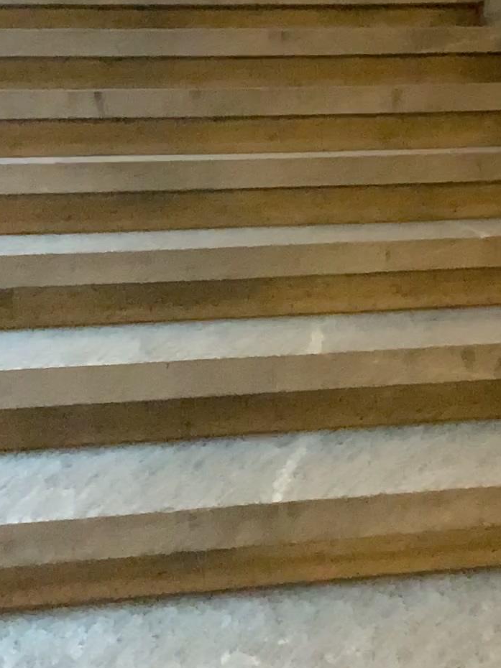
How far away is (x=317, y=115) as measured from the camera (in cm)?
293

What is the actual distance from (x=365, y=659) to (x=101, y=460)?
1.89 ft

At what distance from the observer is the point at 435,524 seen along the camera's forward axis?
173 centimetres

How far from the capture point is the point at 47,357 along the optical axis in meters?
1.97

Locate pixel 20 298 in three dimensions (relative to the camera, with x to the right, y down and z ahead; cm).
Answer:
(-45, -7, 225)

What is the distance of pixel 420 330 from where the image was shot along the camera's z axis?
2.15m

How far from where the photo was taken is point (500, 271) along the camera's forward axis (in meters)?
2.39

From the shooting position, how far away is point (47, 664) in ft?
4.98

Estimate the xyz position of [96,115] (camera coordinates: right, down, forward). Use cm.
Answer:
(-37, -53, 282)

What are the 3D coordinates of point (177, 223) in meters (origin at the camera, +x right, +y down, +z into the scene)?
(-0.16, -0.24, 2.52)

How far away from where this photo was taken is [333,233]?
248cm

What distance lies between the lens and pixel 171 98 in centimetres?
296

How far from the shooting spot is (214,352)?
2.03m

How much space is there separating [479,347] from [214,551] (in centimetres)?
67
